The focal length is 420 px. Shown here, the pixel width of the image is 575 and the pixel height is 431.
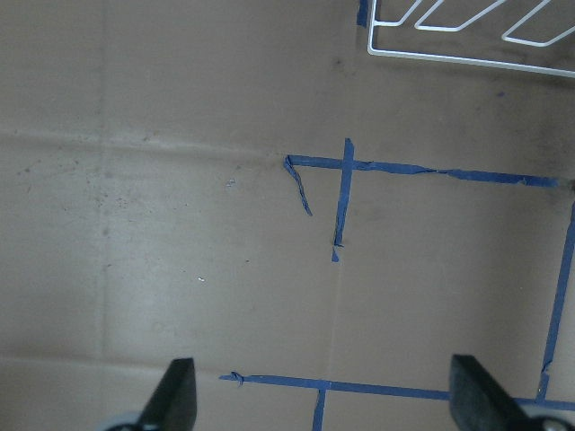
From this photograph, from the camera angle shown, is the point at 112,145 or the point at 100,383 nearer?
the point at 112,145

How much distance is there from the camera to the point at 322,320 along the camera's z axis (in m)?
0.45

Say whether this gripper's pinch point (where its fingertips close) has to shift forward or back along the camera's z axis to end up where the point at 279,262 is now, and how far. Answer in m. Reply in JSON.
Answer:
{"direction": "forward", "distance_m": 0.281}

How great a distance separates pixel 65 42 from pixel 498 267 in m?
0.50

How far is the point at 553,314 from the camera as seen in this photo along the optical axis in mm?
443

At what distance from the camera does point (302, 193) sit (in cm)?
43.1

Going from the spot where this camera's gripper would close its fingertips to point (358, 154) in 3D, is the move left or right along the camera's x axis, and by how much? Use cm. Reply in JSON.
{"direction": "right", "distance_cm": 5.8}

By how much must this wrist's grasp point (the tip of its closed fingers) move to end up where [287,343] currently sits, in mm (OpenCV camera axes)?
(-14, 81, 293)

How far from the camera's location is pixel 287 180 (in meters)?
0.43

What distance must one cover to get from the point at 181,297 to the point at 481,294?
0.32m

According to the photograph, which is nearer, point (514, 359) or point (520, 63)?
point (520, 63)

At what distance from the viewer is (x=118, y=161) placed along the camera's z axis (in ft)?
1.41

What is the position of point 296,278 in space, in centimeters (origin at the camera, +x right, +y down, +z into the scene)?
(0.7, 6.7, 44.3)

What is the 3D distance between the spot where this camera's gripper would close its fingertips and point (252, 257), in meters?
0.28

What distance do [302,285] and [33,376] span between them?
31.8 centimetres

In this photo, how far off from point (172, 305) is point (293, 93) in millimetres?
257

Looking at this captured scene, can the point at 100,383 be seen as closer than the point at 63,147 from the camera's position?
No

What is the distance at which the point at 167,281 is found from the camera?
0.45 meters

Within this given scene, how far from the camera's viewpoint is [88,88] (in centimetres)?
42.0

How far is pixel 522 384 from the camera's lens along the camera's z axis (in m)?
0.46

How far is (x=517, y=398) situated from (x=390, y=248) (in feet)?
0.73

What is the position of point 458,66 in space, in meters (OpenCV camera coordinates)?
(0.167, -0.147, 0.411)

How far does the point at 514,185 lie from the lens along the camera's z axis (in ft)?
1.40

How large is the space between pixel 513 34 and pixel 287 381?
42.4 cm

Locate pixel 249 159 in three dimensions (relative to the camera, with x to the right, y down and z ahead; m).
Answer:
(-0.041, -0.057, 0.427)
